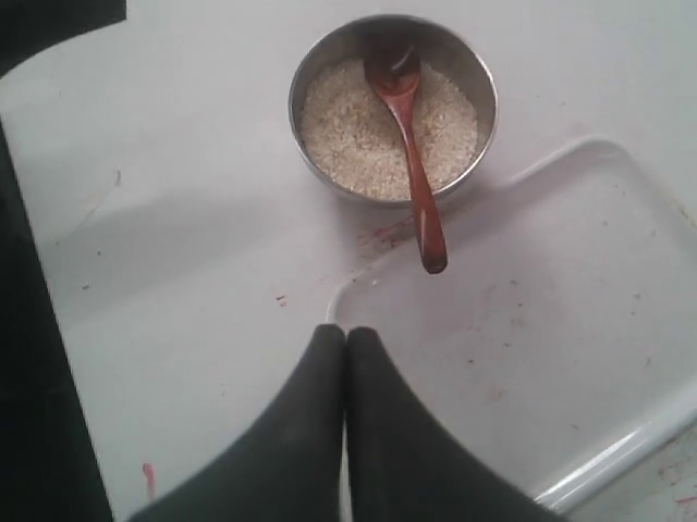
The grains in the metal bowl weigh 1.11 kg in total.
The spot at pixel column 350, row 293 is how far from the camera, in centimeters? 38.2 cm.
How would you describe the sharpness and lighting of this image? The image is slightly soft, with fairly even, muted light and faint shadows on the surface.
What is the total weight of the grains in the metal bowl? 1.11 kg
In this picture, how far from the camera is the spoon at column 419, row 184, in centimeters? 32.5 cm.
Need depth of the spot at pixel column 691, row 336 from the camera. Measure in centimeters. 36.0 cm.
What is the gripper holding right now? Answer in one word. Nothing
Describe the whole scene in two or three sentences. A round metal bowl of pale grains sits on a white surface, with a reddish-brown spoon resting in it and its handle sticking out over the rim. Beside it is a shallow white tray with no objects in it, and small reddish marks are scattered over the tray and the surface. Dark gripper jaws come in from the bottom edge of the view.
